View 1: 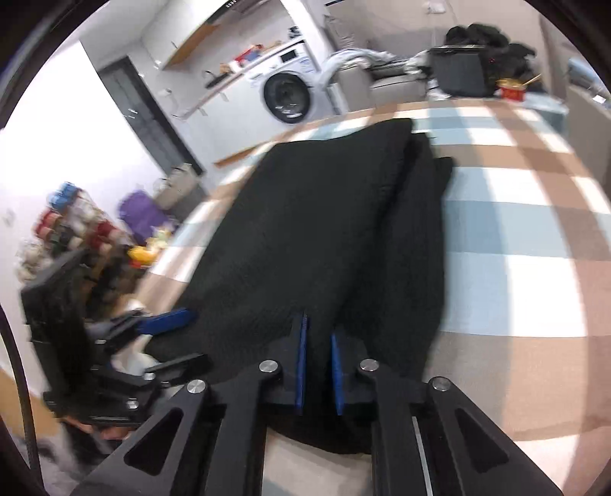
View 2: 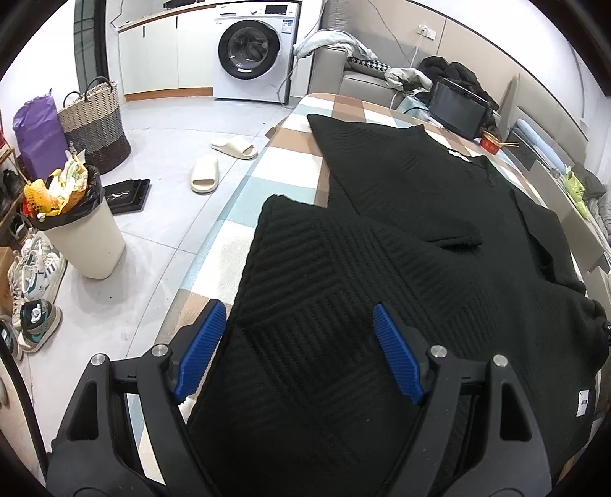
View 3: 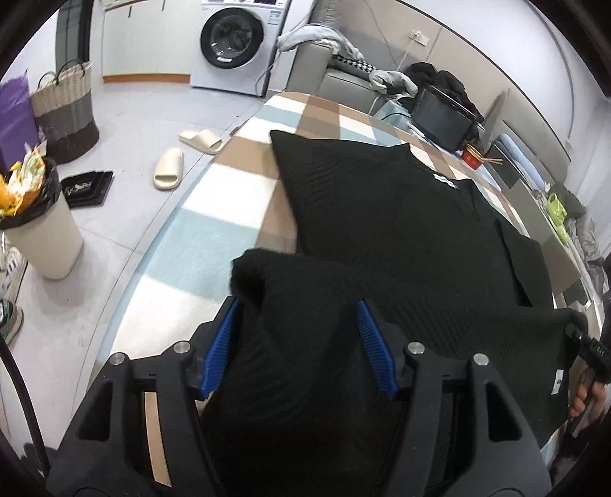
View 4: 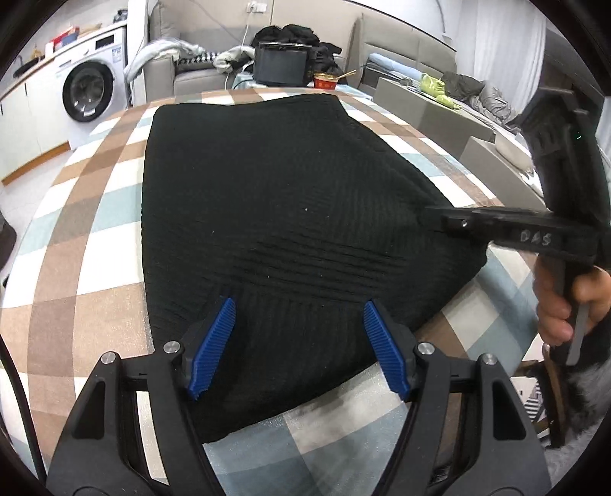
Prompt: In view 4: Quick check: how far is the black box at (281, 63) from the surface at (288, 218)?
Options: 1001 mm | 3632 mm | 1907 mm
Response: 1001 mm

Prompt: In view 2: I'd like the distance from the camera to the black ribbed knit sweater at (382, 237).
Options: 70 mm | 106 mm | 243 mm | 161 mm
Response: 161 mm

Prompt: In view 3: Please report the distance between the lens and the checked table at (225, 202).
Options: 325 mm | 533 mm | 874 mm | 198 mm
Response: 198 mm

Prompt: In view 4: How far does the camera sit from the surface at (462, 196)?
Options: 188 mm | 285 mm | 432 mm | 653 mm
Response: 285 mm

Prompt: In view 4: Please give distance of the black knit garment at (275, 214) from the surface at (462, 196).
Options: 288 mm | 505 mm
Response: 288 mm

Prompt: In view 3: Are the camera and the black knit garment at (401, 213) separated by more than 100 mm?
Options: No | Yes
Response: Yes

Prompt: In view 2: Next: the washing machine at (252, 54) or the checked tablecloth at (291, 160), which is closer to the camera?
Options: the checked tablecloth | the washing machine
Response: the checked tablecloth

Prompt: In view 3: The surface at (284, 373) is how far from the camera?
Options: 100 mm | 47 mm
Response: 100 mm

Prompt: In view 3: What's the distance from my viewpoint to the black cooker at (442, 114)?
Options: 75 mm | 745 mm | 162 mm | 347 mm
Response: 745 mm

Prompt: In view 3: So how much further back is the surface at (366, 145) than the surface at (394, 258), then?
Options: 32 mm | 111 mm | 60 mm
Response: 111 mm

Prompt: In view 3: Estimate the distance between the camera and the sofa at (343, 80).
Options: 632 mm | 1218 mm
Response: 1218 mm

